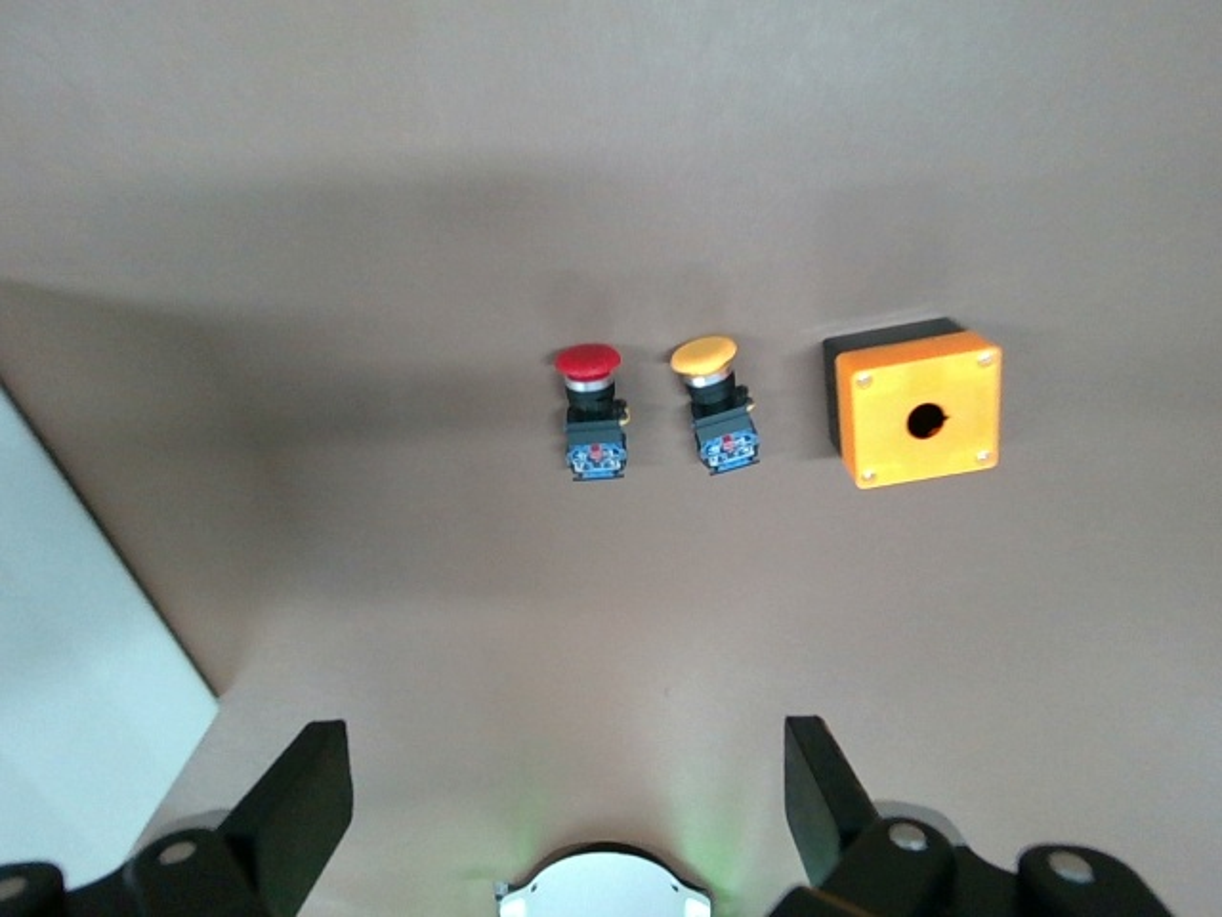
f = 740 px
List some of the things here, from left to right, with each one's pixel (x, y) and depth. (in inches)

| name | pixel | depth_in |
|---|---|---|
| white panel | [102, 707] | 18.0 |
| red push button | [594, 362] | 16.6 |
| yellow push button | [699, 356] | 16.4 |
| yellow push button | [925, 407] | 15.8 |

